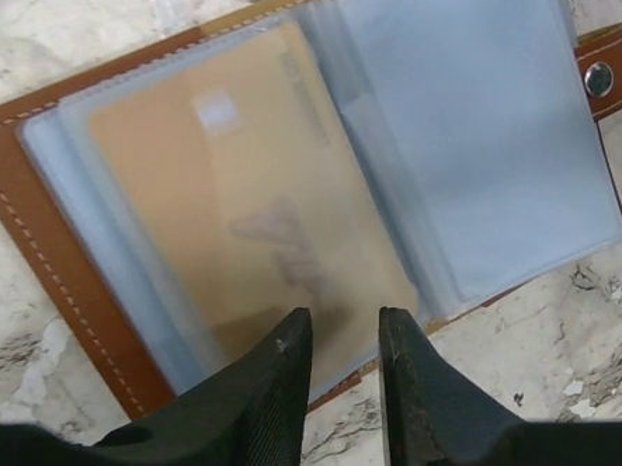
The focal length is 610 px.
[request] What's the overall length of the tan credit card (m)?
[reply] approx. 0.087 m
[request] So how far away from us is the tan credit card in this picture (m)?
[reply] approx. 0.143 m
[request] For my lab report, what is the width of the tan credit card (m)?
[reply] approx. 0.052 m
